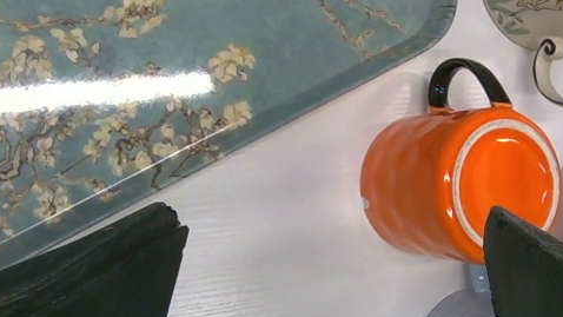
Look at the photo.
Q: Considering only the image's vertical axis, to reach the blossom-patterned tray seen at (105, 15), which way does the orange mug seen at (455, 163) need to move?
A: up
Q: Which way along the image's horizontal axis does the blossom-patterned tray seen at (105, 15) need to go to meet the orange mug? Reply with left or right.
A: right
Q: Is it true that advancing the gripper 40 millimetres would make its fingertips overshoot the orange mug?
A: nope
